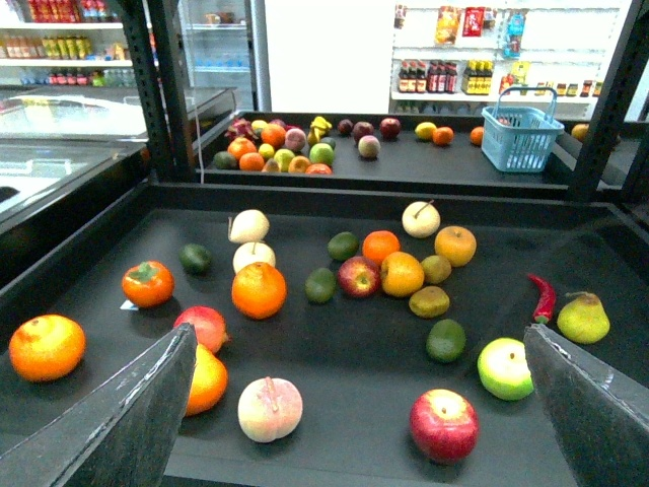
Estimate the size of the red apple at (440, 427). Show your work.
Actual span: about 8.5 cm
Edge pixels: (420, 449), (467, 401)
Span in the image = sqrt((467 - 420)^2 + (449 - 401)^2) = 67 px
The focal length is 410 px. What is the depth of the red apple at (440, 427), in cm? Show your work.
Depth = focal length * actual span / span in the image = 410 * 8.5 / 67 = 52.0 cm
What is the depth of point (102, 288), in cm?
82.1
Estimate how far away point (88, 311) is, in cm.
75.7
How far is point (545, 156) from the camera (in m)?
1.539
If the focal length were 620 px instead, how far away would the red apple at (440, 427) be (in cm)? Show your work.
Depth = focal length * actual span / span in the image = 620 * 8.5 / 67 = 78.7 cm
